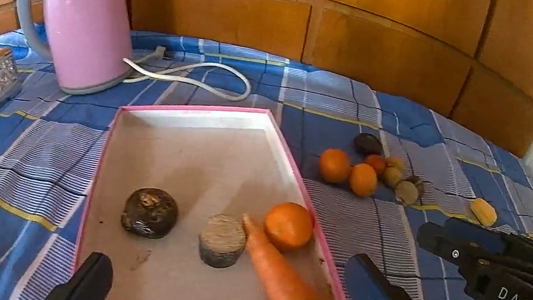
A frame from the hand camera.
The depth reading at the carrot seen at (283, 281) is 7.3 in.
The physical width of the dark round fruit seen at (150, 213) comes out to 1.8 in.
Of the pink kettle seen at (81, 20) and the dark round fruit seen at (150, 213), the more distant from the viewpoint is the pink kettle.
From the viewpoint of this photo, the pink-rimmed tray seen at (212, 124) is 13.7 in away.
